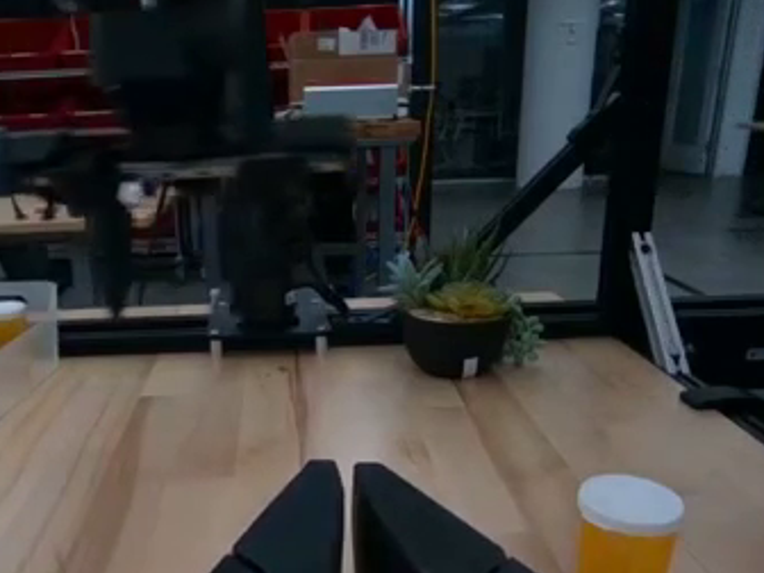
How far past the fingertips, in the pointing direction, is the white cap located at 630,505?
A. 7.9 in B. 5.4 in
A
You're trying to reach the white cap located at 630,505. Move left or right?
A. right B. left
A
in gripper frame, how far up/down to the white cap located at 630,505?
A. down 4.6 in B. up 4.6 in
A
